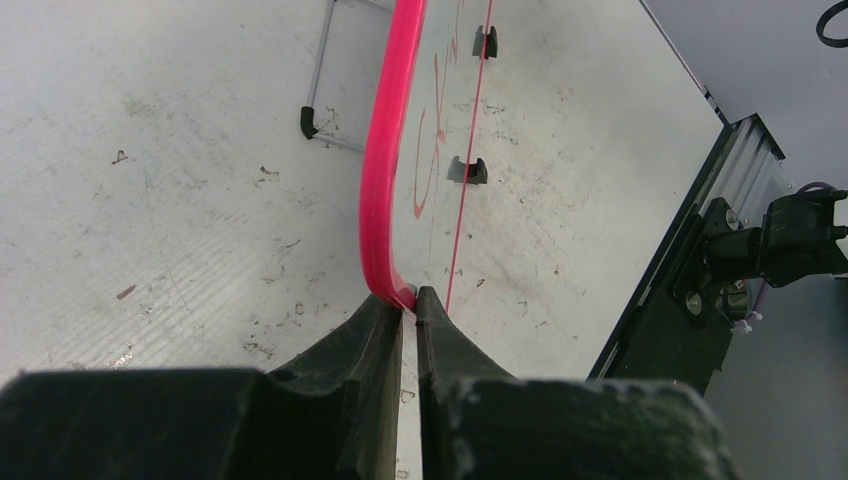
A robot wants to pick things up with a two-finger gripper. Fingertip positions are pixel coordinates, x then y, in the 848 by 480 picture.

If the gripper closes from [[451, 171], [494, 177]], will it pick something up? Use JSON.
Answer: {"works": true}

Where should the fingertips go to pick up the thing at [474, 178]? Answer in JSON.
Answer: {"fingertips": [[463, 155], [485, 194]]}

